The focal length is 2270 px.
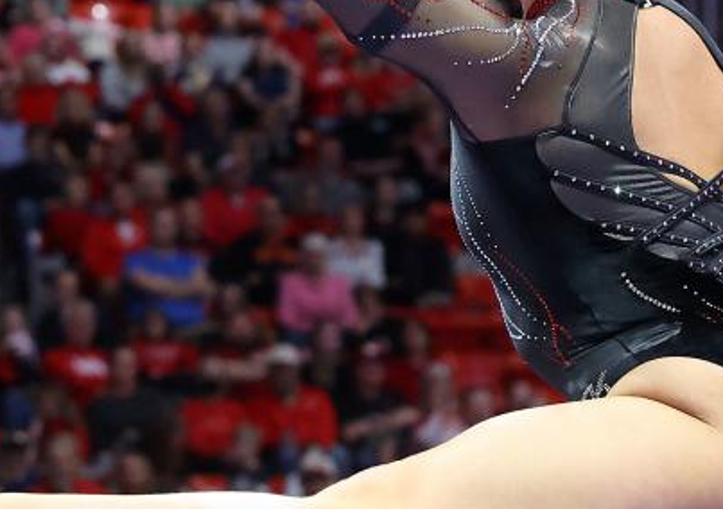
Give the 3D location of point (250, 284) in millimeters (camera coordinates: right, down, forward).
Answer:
(-552, 147, 11294)

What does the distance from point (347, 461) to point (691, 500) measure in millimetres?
7554

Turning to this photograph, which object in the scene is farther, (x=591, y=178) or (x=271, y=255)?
(x=271, y=255)

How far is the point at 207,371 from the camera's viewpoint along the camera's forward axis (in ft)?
34.5

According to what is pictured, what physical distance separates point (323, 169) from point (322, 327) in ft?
4.39

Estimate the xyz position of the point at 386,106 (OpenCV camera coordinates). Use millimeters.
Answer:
(141, -832, 12775)

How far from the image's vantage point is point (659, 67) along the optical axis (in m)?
3.06

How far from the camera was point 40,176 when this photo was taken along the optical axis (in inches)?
454

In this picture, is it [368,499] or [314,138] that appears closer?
[368,499]

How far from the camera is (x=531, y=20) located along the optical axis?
310cm

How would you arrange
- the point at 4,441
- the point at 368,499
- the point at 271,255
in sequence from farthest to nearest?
the point at 271,255 > the point at 4,441 > the point at 368,499

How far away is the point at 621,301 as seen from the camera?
121 inches

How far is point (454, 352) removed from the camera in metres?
11.4

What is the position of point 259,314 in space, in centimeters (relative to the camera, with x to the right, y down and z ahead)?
(-49, 29, 1097)

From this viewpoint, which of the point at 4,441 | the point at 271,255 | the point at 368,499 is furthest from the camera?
the point at 271,255

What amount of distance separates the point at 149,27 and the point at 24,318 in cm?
297

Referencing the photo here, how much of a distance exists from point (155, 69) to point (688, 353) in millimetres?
9609

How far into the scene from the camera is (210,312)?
1098 centimetres

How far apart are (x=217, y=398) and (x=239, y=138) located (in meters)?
1.98

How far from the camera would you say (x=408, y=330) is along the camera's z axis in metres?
11.1

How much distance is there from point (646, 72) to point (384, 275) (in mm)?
8707

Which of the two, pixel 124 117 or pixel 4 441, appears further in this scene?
pixel 124 117

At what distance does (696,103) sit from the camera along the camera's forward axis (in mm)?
3084
